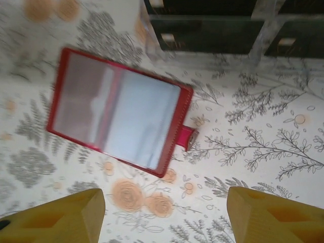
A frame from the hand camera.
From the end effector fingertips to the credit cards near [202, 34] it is 13.5 centimetres.
